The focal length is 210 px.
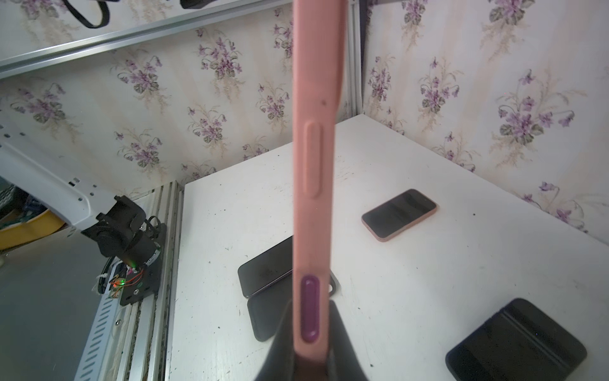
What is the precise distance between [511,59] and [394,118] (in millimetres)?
332

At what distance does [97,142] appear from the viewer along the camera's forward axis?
2.017 ft

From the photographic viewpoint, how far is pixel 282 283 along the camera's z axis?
1.293 feet

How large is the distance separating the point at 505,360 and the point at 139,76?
917 mm

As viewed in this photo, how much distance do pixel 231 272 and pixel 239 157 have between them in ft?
1.55

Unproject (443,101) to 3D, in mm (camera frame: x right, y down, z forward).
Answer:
(357, -216, 568)

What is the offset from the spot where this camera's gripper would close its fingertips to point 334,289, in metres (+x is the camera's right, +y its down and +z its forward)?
(0.046, 0.114, 0.276)

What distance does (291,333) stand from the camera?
7.2 centimetres

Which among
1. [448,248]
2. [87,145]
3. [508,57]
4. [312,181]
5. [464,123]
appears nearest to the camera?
[312,181]

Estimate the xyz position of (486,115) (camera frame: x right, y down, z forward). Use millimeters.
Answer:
(403, -156, 486)

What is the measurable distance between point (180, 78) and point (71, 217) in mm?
433

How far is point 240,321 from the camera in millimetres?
363

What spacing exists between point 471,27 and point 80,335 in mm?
979

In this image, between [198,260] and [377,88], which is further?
[377,88]

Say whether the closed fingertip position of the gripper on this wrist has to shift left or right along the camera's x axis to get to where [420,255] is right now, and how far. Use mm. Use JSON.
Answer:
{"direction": "right", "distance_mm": 203}

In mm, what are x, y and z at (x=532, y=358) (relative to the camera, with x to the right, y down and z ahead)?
(273, 194, 260)

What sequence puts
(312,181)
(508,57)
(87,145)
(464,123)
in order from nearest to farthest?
(312,181) < (508,57) < (464,123) < (87,145)

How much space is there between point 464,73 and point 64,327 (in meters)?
0.99

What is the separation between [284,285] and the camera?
1.281 feet

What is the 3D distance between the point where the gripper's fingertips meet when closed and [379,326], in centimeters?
28.9

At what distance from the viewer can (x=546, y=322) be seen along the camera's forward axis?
281 mm

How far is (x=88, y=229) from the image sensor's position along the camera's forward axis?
1.264ft

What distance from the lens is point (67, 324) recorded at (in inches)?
16.48

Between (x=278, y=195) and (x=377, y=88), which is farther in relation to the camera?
(x=377, y=88)

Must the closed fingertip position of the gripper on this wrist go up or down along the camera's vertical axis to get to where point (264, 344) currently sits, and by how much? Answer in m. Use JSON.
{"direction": "down", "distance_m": 0.176}

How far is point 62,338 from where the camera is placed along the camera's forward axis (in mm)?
399

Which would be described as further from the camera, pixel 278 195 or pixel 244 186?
pixel 244 186
